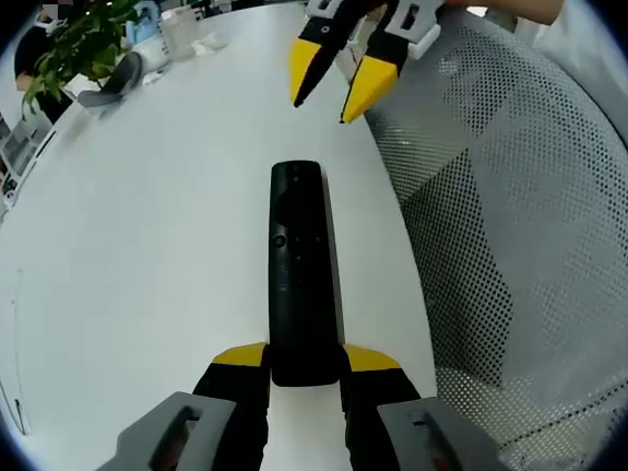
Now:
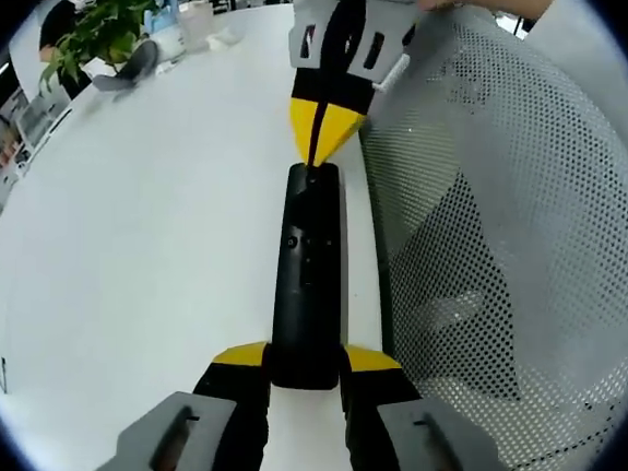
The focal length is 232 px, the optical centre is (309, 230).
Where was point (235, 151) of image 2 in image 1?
[243, 156]
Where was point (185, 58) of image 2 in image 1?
[171, 67]
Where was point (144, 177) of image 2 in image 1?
[147, 192]
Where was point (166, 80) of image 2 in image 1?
[153, 90]
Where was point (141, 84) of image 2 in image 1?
[127, 97]
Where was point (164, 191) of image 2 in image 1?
[172, 204]
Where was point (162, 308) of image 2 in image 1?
[190, 329]
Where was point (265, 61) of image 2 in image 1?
[256, 64]
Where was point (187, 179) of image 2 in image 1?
[196, 190]
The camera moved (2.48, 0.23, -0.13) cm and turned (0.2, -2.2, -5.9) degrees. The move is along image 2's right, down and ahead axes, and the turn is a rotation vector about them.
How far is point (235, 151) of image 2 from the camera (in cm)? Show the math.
In image 1: (243, 156)
Lens distortion: too large to triangulate
Estimated depth ~ 20.0 cm
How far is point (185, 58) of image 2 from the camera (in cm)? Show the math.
In image 1: (171, 67)
Lens distortion: too large to triangulate
Estimated depth ~ 36.4 cm
